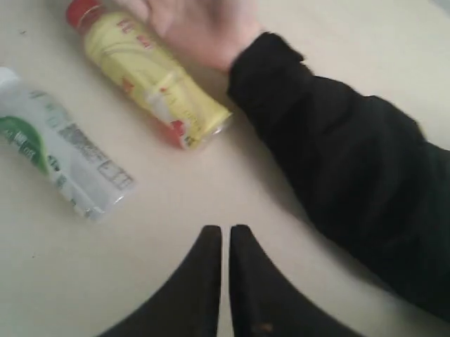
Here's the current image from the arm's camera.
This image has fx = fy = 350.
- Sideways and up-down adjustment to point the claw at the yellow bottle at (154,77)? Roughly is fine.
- 0.07 m left, then 0.02 m up
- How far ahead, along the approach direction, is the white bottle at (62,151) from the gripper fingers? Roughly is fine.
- 0.20 m
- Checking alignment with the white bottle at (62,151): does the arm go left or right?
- left
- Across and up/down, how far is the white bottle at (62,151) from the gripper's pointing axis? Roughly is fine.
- 0.15 m left, then 0.04 m down
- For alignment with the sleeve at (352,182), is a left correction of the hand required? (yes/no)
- no
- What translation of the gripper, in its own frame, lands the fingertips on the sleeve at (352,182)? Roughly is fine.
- 0.12 m right, then 0.07 m down, then 0.20 m forward
